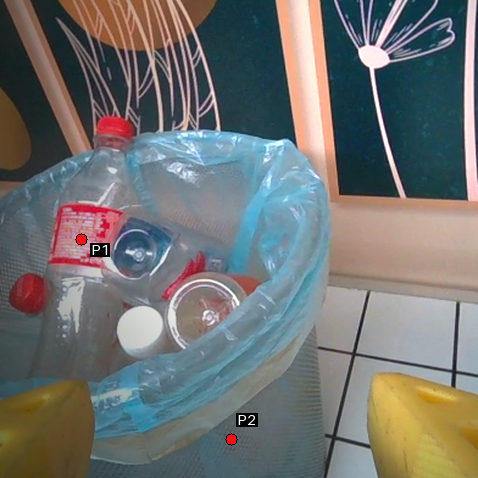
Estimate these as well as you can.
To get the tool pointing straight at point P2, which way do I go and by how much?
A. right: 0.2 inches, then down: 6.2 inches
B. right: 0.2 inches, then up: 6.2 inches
A
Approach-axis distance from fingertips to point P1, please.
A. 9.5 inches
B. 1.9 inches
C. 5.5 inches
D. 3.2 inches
A
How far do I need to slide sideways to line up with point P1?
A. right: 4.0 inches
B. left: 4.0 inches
B
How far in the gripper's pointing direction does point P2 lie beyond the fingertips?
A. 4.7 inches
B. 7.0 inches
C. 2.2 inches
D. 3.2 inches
A
